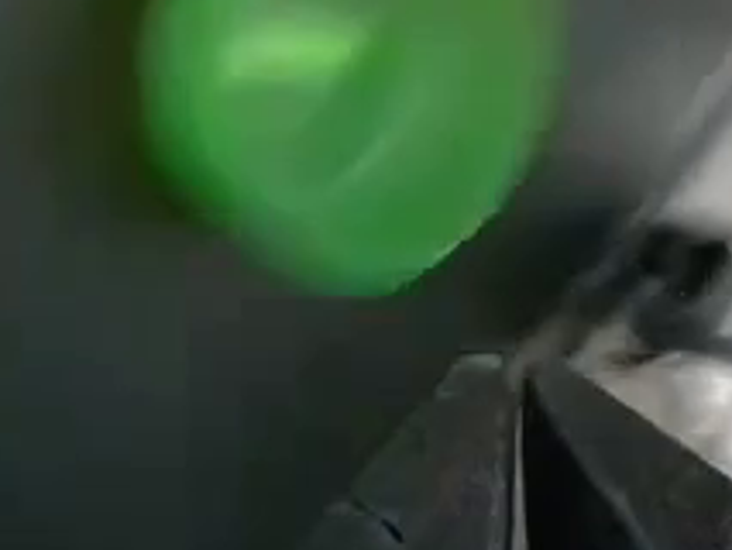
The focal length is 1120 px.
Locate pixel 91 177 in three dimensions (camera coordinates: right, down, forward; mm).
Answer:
(-68, -25, 281)

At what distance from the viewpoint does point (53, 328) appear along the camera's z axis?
28.5cm

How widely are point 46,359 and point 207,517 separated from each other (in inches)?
3.09

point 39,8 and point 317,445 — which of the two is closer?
point 39,8

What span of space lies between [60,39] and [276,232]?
7.2 centimetres

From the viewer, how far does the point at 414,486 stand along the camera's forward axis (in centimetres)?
7.7

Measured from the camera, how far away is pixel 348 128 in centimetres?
33.3

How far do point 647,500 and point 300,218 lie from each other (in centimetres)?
24.6

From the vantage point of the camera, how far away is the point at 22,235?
273 mm

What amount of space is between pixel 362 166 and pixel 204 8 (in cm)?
8.3

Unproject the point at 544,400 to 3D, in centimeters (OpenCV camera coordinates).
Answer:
(1.5, 1.0, 9.3)

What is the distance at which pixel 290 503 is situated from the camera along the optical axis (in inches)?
14.14

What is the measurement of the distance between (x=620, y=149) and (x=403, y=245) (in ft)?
0.529

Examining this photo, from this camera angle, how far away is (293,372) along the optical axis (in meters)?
0.346

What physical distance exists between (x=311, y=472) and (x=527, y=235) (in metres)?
0.121

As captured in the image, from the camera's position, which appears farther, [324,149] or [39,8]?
[324,149]

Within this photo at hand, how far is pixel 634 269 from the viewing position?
0.443 meters

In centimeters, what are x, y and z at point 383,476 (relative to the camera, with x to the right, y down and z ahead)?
(0.1, 1.4, 7.9)

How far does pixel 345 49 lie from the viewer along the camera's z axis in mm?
324

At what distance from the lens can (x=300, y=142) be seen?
320 mm
